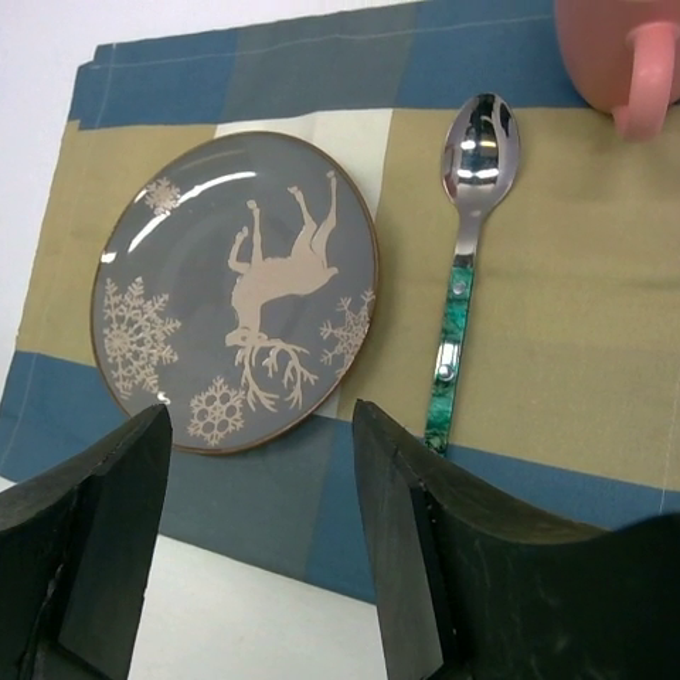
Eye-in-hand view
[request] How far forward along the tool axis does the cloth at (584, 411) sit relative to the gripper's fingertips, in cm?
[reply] About 6.8 centimetres.
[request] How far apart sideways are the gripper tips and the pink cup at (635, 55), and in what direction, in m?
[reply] Right 0.146 metres.
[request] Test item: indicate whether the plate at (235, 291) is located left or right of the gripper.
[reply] Left.
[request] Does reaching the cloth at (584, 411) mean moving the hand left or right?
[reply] Right.
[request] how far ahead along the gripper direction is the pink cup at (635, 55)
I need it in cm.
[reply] About 14.6 centimetres.
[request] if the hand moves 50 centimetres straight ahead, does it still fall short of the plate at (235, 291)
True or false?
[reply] False.
